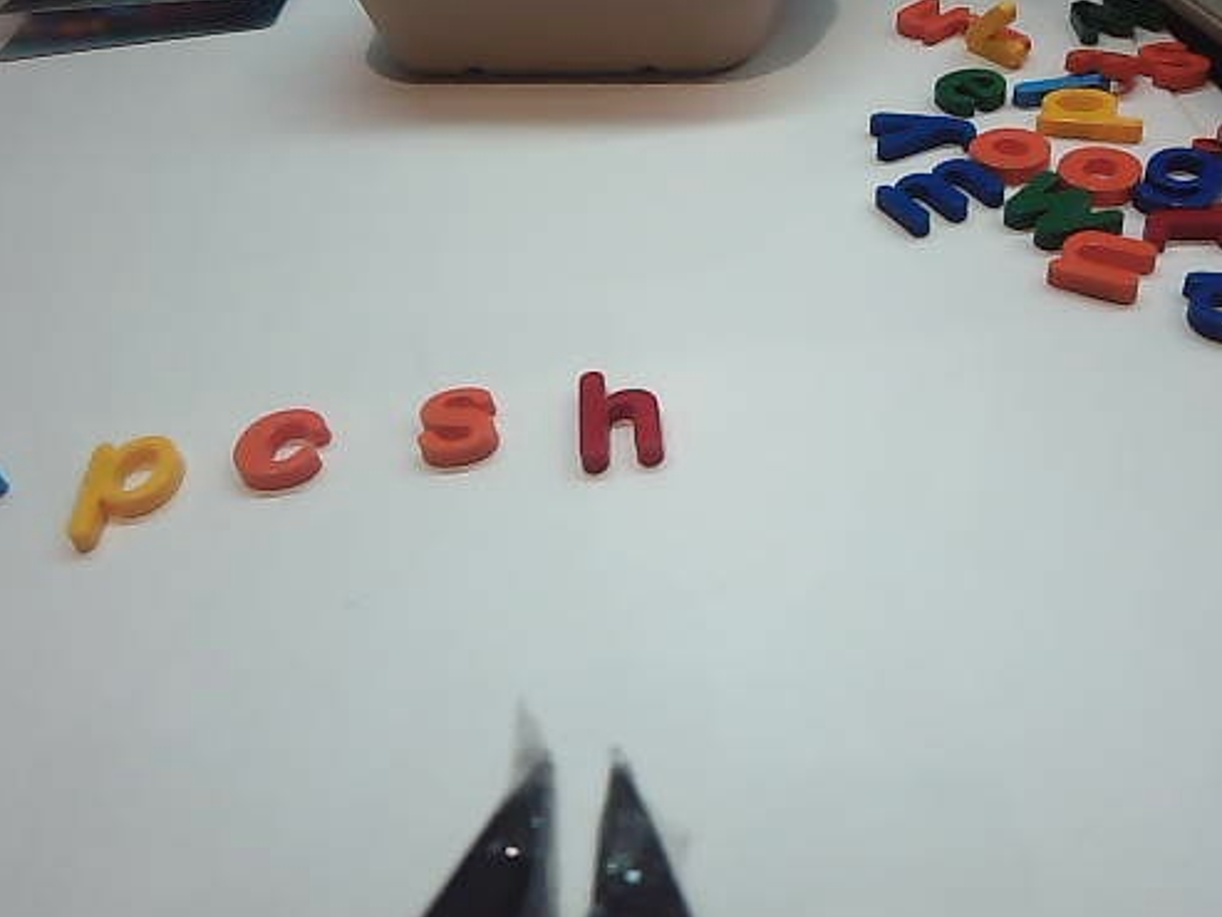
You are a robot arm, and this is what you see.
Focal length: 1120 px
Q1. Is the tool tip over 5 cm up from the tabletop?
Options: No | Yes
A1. Yes

